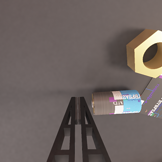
Prompt: What distance is the battery seen at x=116, y=102 from the camera at?
[A] 12.8 centimetres [B] 25.2 centimetres
Response: A

Prompt: does point x=10, y=136 sit closer to the lens than point x=79, y=49 does
[A] No [B] Yes
Response: A

Prompt: What distance is point x=86, y=6 from the camera at?
[A] 16.6 centimetres [B] 10.8 centimetres
Response: B

Prompt: Ranking point x=3, y=127 and point x=108, y=72 by distance from the camera, which comes out farther?
[A] point x=108, y=72 [B] point x=3, y=127
Response: B

Prompt: In this picture, how far from the camera is point x=123, y=28?
[A] 17.5 centimetres [B] 11.7 centimetres
Response: B

